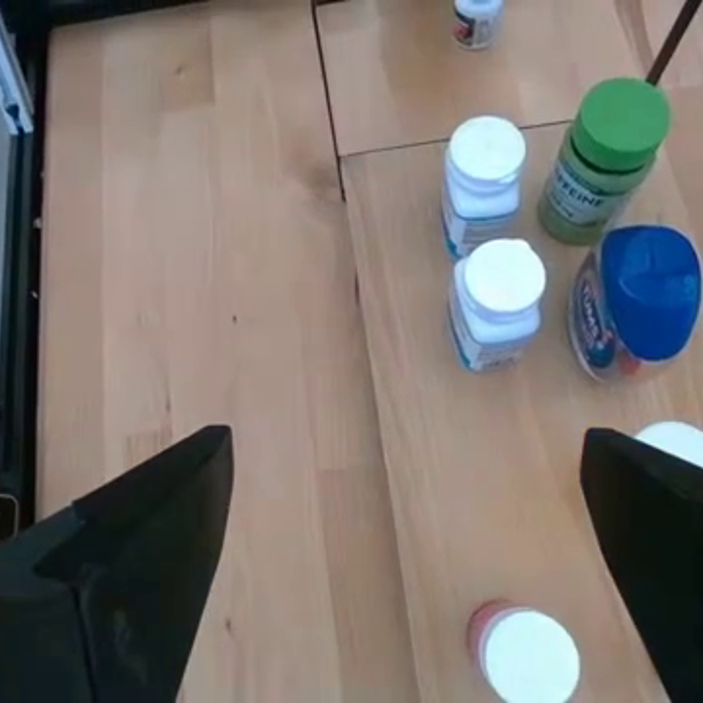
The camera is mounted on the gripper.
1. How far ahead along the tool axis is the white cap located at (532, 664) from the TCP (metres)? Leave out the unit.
0.101
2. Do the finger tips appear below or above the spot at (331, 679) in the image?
Above
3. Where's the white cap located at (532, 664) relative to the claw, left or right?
right
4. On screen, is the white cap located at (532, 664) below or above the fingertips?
Below
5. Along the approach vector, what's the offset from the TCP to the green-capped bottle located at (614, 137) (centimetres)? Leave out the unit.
23.4
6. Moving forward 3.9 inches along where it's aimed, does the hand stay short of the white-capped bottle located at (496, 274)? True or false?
True
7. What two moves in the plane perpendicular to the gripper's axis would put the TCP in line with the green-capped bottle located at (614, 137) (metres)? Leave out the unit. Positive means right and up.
[0.123, 0.045]
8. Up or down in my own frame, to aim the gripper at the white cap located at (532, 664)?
down
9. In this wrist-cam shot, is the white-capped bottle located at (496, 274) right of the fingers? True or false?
True
